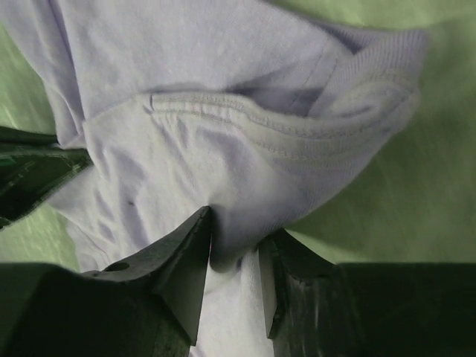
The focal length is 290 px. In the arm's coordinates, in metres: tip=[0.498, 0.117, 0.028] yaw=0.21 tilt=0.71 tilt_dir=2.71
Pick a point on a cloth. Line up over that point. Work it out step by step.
Cloth: at (245, 108)
Spot straight below the gripper: (233, 213)
Gap right in the picture ≈ 0.010 m
Gap up in the picture ≈ 0.055 m
Picture right, in the arm's axes = (cos(yaw), sin(yaw)) = (cos(0.21), sin(0.21)) = (0.978, 0.208)
Picture up, in the arm's axes = (-sin(yaw), cos(yaw)) = (-0.208, 0.978)
Move = gap right × picture right + gap up × picture up = 0.010 × (0.978, 0.208) + 0.055 × (-0.208, 0.978) = (-0.002, 0.056) m
Target = tip + move = (0.498, 0.117) + (-0.002, 0.056) = (0.496, 0.173) m
Distance to move = √((-0.002)² + 0.056²) = 0.056 m
Lined up to begin with (within 0.02 m)? 0.056 ≥ 0.02, so no
